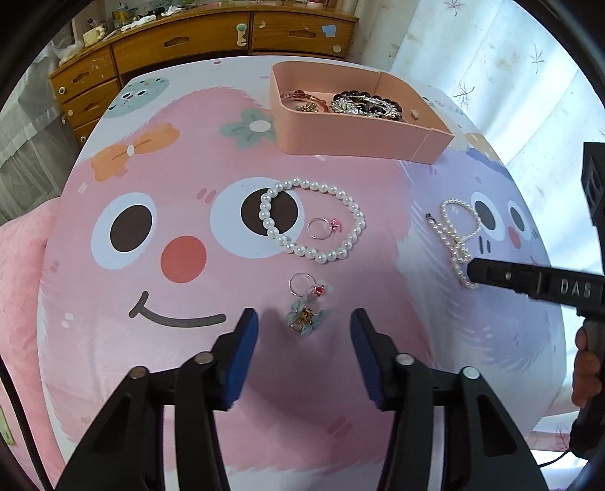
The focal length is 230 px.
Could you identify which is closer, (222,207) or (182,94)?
(222,207)

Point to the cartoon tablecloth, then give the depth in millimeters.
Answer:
(181, 159), 175 millimeters

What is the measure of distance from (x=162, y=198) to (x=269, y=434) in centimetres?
18.5

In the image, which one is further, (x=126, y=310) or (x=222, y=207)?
(x=222, y=207)

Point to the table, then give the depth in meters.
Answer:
(113, 340), 0.113 meters

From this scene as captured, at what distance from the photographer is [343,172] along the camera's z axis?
192 millimetres

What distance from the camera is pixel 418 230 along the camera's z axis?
18.1cm

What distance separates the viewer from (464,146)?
26.6 centimetres

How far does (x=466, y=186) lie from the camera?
0.732 ft

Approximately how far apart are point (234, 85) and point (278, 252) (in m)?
0.246

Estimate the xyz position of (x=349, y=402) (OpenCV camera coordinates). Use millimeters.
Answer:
(30, 92, 123)

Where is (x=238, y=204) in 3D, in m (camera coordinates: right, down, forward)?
(-0.046, -0.038, 0.165)

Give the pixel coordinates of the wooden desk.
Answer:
(212, 30)

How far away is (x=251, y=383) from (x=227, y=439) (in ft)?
0.141

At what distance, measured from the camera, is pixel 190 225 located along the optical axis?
0.501 ft

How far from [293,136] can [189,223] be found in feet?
0.351

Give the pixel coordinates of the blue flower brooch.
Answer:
(303,320)

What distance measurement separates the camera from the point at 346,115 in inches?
6.14

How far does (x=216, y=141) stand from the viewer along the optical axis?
18.8 centimetres

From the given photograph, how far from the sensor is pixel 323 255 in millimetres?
153

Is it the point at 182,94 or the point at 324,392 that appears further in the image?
the point at 182,94
